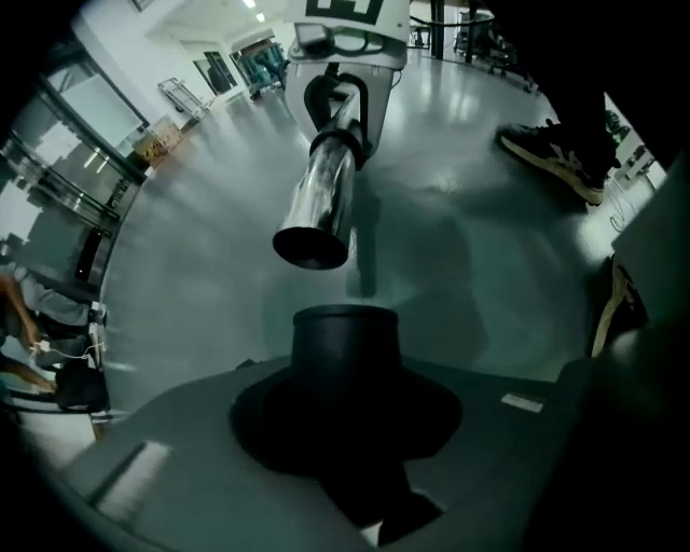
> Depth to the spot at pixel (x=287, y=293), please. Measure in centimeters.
Its depth is about 19.5 centimeters.
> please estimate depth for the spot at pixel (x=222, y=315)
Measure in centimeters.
Looks like 20.5 centimeters.
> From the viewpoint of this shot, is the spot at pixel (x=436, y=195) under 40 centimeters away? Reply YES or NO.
YES.
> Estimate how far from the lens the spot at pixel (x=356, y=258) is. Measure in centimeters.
It's about 19.3 centimeters away.
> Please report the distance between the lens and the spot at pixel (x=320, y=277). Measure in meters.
That's 0.194 meters.
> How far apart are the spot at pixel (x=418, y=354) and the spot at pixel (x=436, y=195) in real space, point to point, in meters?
Around 0.208 meters, point to point.
